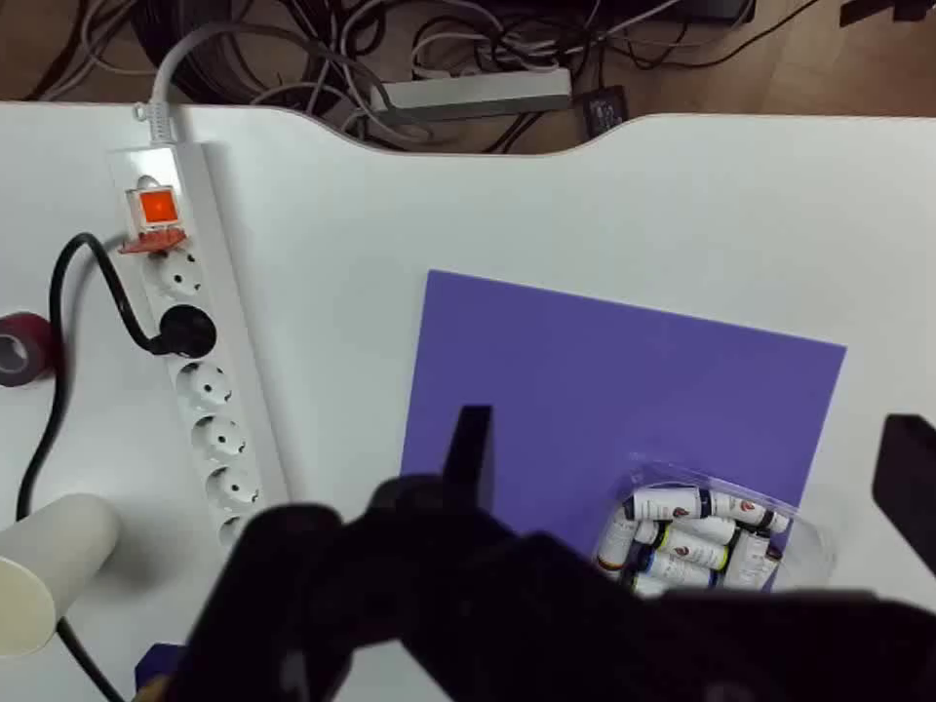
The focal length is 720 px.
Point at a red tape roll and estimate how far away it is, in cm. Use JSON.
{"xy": [11, 349], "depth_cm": 52.8}
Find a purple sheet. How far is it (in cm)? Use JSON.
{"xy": [591, 389], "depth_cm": 56.1}
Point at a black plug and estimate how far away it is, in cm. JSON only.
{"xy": [187, 331], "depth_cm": 49.6}
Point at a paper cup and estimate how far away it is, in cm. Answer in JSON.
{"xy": [21, 576], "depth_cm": 49.1}
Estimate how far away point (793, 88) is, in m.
1.210
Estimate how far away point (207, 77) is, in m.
1.205
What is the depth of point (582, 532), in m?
0.598
